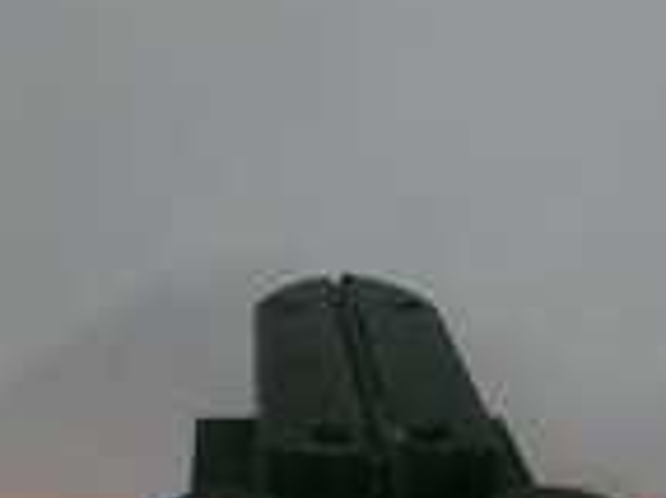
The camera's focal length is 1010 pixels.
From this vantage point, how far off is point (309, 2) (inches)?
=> 5.5 inches
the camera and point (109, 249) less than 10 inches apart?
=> yes
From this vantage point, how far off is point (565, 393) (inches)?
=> 4.8 inches
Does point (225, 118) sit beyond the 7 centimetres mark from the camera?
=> yes
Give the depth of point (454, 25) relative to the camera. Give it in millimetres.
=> 141 millimetres
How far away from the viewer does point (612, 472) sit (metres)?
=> 0.118 metres
